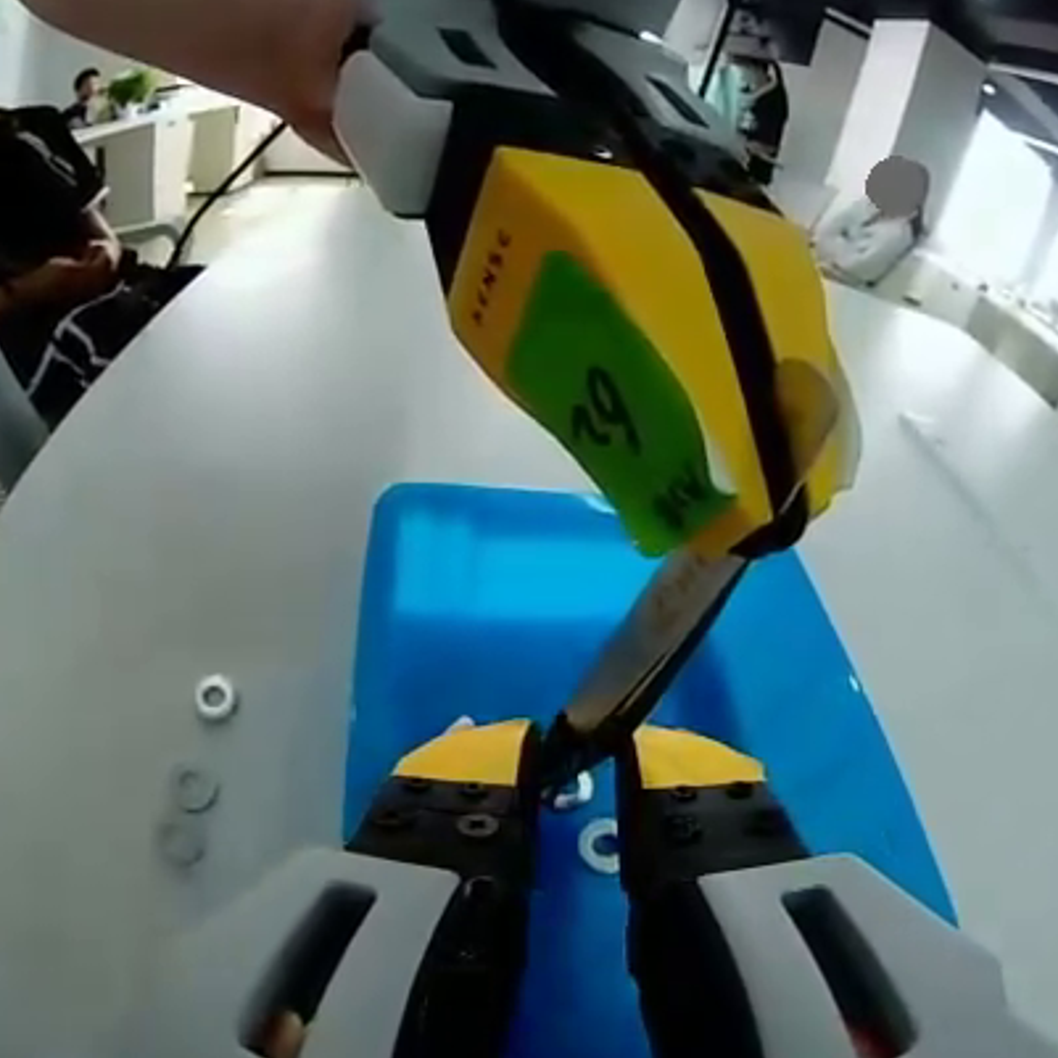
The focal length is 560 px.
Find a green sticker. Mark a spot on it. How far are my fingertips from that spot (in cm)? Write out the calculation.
Where the fingertips would meet: at (597, 731), depth ≈ 12.5 cm
Green sticker: at (587, 370), depth ≈ 5.5 cm
Forward = object depth - fingertip depth = 5.5 - 12.5 = -7.0 cm
Right of the fingertips ≈ -0.3 cm
Down from the fingertips ≈ -7.2 cm
Total distance = √(forward² + right² + down²) = √((-7.0)² + (-0.3)² + (-7.2)²) = 10.0 cm
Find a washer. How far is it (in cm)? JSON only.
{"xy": [587, 845], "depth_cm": 11.8}
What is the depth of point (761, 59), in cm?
138.4
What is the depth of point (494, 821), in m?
0.072
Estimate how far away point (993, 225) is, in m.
3.386
